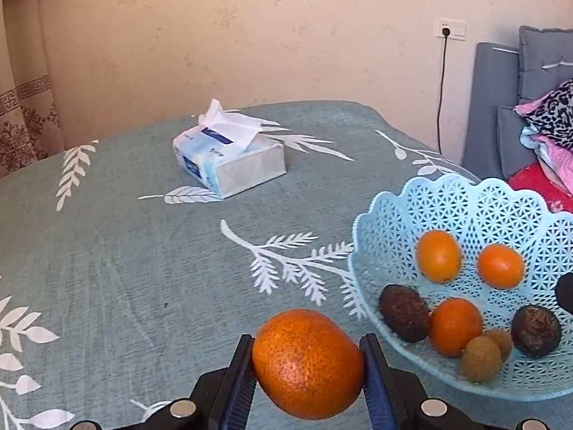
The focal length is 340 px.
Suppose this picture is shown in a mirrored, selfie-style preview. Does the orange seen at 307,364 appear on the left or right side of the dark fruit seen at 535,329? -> Right
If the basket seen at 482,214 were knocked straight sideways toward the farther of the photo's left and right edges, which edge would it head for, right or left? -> Left
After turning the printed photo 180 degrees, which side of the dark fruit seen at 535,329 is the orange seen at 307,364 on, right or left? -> Right
